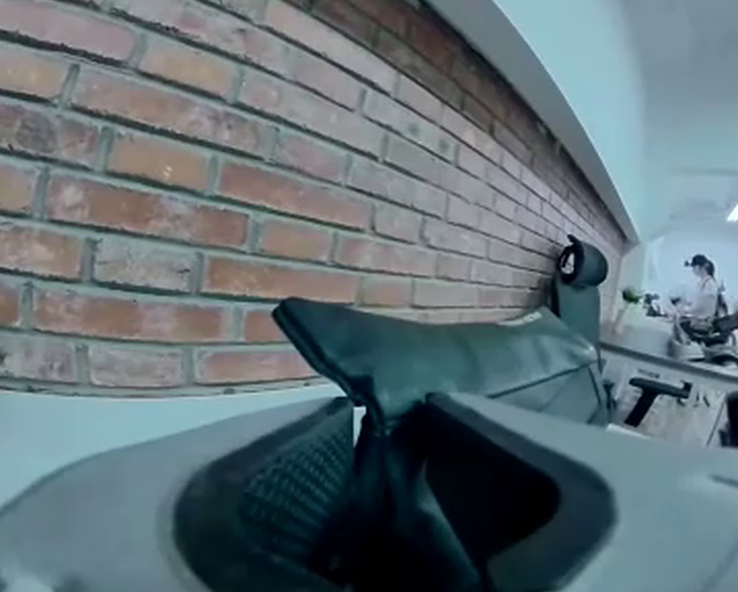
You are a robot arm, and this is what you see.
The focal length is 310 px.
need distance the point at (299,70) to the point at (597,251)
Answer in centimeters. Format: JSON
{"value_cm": 115.4}

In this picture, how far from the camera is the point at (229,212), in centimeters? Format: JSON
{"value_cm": 34.9}

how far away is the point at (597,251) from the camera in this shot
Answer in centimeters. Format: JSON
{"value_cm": 98.0}

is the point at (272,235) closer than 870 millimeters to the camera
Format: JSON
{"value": true}

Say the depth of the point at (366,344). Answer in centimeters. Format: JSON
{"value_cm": 12.0}

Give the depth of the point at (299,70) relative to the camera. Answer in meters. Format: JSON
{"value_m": 0.346}

